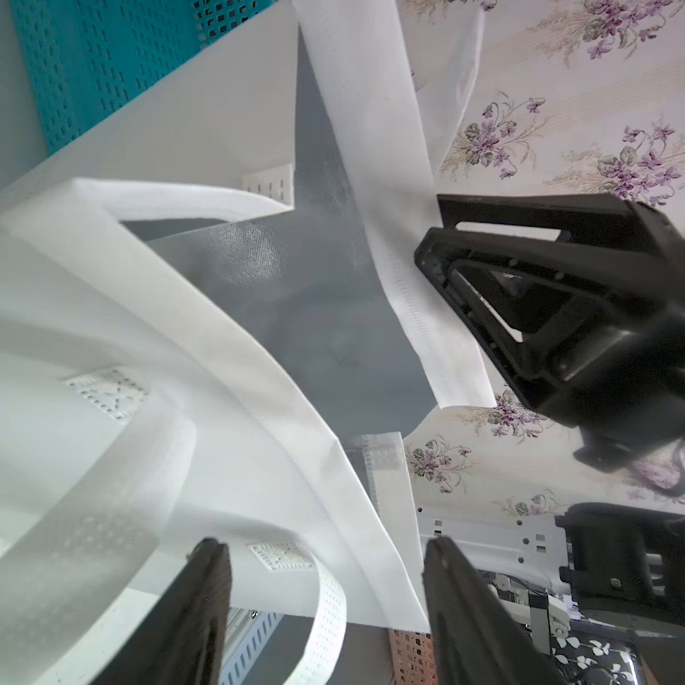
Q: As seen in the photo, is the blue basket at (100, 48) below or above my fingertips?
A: In the photo, the blue basket at (100, 48) is above the fingertips.
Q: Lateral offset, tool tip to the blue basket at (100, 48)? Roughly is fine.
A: My estimate is 209 mm to the left.
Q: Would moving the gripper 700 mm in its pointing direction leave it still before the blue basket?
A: no
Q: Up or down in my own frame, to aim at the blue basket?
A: Up from the camera's view.
